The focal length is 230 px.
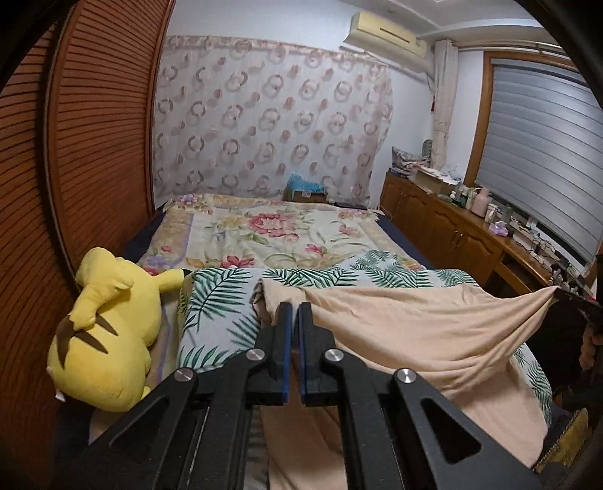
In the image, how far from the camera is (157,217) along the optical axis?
102.7 centimetres

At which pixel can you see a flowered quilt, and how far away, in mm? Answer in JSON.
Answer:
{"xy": [271, 234], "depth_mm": 1086}

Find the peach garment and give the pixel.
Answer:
(415, 324)

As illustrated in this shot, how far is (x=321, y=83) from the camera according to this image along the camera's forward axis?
162.3 cm

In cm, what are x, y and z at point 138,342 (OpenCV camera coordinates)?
(-33.7, 18.9, 39.2)

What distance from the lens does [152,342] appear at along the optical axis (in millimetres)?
448

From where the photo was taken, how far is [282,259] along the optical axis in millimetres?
918

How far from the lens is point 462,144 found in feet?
5.246

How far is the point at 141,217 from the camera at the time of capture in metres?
0.942

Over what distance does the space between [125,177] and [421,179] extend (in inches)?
81.50

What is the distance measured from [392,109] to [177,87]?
1.973m

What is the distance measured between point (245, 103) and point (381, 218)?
4.691 ft

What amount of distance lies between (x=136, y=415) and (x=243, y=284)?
1.042ft

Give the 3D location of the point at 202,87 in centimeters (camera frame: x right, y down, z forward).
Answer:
(-76.7, -137.2, 145.2)

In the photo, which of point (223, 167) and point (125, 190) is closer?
point (125, 190)

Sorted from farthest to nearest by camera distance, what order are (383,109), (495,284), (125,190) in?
1. (383,109)
2. (495,284)
3. (125,190)

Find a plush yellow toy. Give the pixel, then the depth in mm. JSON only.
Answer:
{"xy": [109, 335], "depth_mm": 322}

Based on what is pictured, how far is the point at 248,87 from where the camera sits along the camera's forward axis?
154.2cm

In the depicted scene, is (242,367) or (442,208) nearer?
(242,367)

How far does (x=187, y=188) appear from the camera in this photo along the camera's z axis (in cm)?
188.6
